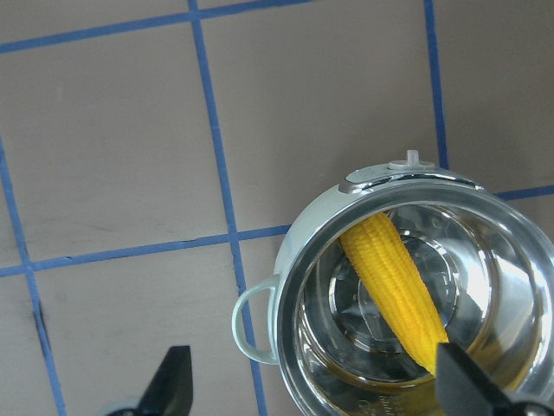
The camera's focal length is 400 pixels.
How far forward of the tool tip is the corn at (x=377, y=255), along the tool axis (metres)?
I'd say 0.193 m.
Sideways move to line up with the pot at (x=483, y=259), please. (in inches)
7.4 in to the right, approximately.
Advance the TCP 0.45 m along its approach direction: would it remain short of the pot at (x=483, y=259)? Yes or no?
no
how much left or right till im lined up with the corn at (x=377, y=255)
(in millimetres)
Approximately 74 mm to the right.
